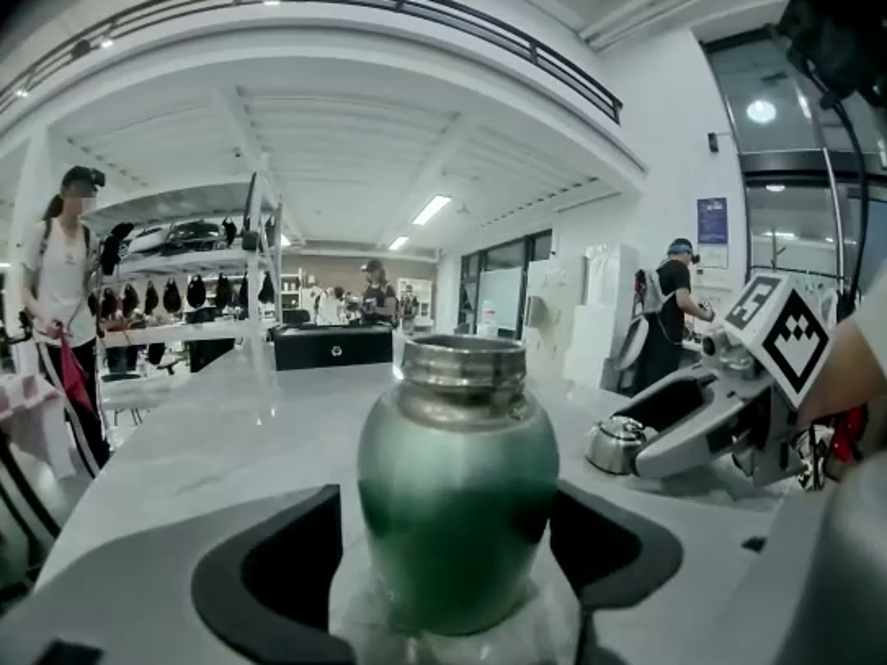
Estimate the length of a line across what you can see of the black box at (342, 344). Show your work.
True span: about 23.8 cm
Endpoints: (275, 349), (391, 341)
Apparent span = sqrt((391 - 275)^2 + (349 - 341)^2) = 116 px
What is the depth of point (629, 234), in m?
2.291
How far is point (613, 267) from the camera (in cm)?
223.0
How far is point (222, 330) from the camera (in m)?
1.050
